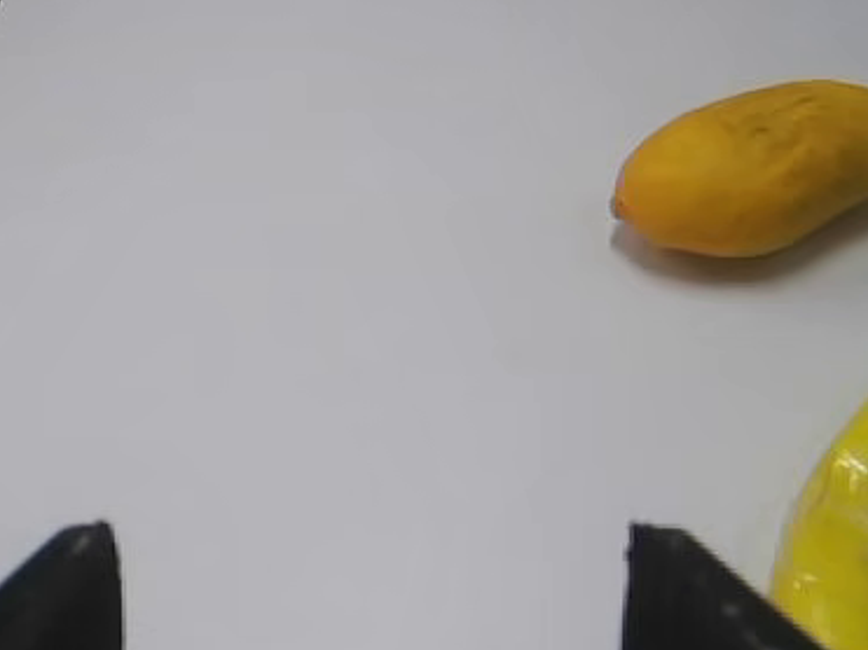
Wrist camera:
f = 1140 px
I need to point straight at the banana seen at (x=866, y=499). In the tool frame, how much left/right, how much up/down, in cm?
14.1 to the right / 9.2 down
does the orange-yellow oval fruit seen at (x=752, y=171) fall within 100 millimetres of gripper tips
nope
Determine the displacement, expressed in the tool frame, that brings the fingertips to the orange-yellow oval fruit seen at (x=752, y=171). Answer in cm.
13.9 to the right / 2.7 down / 30.3 forward
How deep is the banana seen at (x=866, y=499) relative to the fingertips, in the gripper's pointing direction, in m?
0.183
